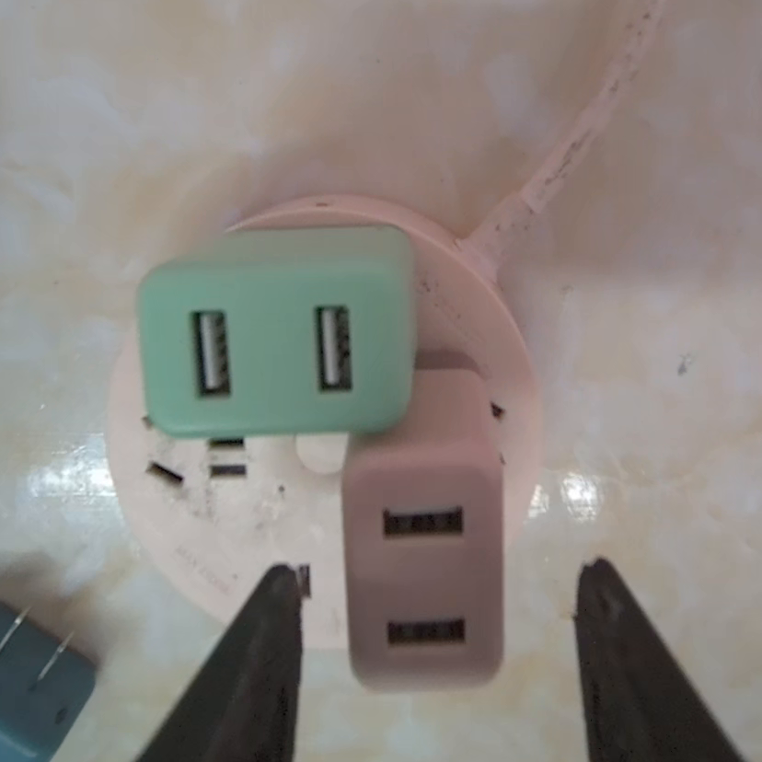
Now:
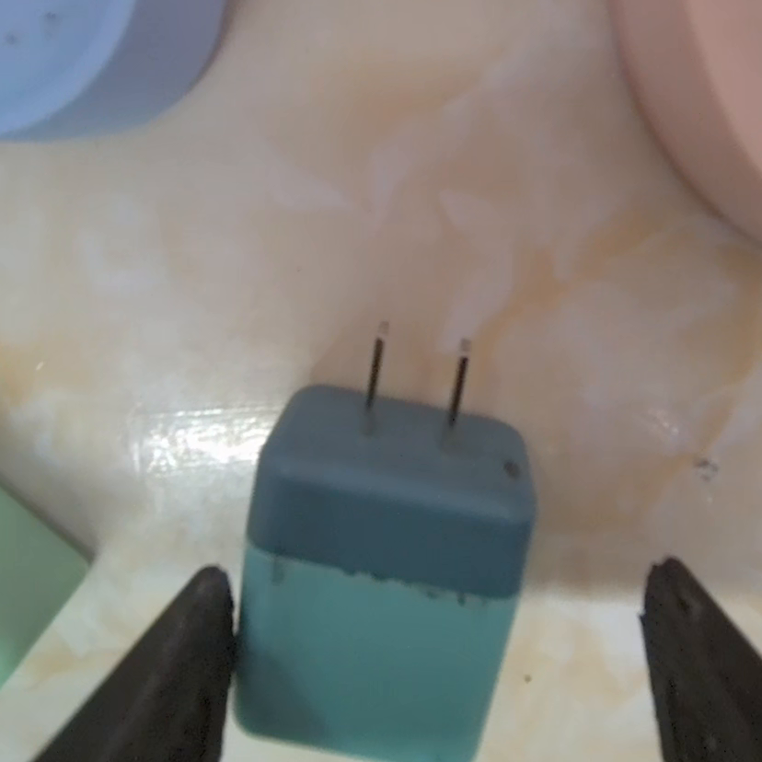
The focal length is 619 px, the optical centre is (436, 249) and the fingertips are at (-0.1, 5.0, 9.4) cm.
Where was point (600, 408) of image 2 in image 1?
[161, 630]
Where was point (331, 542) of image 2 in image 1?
out of view
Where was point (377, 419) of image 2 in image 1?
[3, 650]
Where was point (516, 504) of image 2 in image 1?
[40, 747]
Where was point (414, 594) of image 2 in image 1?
out of view
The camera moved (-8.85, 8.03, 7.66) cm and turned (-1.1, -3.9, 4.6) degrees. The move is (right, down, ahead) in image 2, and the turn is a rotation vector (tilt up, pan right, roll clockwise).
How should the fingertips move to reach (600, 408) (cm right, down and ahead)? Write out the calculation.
Match in image 1: (161, 630)
Lens distortion: small
With the camera's turn undone = (161, 630) rotated by (1.1, 3.9, -4.6) degrees = (242, 623)
Disparity in x = 242 - 600 = -358 px
Pixels from centre = 242 - 436 = -194 px
Depth = (focal length * move right - pixels from centre * move ahead) / disparity = (619 * (-8.85) - (-194) * 7.66) / (-358) = (-5478.15 - (-1486.04)) / (-358) = -3992.11 / (-358) = 11.2 cm
Right of the camera ~ 2.9 cm
Down from the camera ~ 2.7 cm
Offset = (right, down, depth) - fingertips = (2.9, 2.7, 11.2) - (-0.1, 5.0, 9.4) = (3.0, -2.3, 1.8) cm
Between the fingers? no
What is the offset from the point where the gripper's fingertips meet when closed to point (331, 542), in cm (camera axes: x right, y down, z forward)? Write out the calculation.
Match in image 1: out of view, so can't triangulate
Depth by eye ~ 8.6 cm
Right of the camera ~ -1.4 cm
Down from the camera ~ 3.8 cm
Offset = (right, down, depth) - fingertips = (-1.4, 3.8, 8.6) - (-0.1, 5.0, 9.4) = (-1.3, -1.2, -0.8) cm
Between the fingers? maybe
